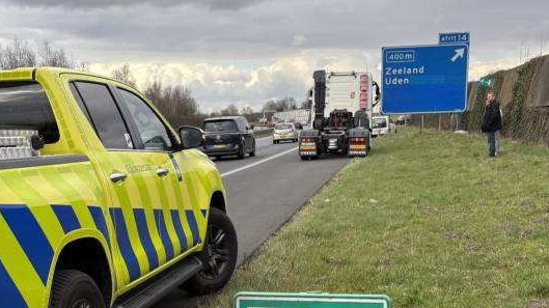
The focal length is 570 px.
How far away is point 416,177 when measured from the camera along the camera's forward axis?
13.0m

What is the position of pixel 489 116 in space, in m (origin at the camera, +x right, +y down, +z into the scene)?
(5.88, -1.03, 16.29)

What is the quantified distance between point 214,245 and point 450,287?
6.88 ft

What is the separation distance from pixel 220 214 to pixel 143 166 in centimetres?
153

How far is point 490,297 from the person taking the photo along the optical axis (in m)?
4.75

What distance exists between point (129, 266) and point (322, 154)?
2083 cm

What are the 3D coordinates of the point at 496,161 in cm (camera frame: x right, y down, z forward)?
(563, 19, 1509)

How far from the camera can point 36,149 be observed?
10.5ft

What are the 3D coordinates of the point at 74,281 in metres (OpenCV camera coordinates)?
(-1.00, 0.64, 2.80)

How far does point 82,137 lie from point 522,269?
4.18 m

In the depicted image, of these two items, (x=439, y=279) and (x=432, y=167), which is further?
(x=432, y=167)

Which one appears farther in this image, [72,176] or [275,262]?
[275,262]

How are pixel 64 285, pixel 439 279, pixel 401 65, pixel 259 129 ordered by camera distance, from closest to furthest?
pixel 64 285, pixel 439 279, pixel 401 65, pixel 259 129

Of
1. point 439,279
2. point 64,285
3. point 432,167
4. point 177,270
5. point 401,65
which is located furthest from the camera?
point 401,65

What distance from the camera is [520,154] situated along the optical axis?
16.6 m

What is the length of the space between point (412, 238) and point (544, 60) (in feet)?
51.2

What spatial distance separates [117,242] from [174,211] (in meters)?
1.03

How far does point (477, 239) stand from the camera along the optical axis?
685 cm

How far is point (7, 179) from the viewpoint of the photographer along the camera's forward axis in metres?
2.49

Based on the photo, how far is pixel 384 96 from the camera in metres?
22.8

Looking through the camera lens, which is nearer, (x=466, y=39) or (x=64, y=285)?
(x=64, y=285)

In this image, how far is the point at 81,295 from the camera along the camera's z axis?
2857mm

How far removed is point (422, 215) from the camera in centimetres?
848
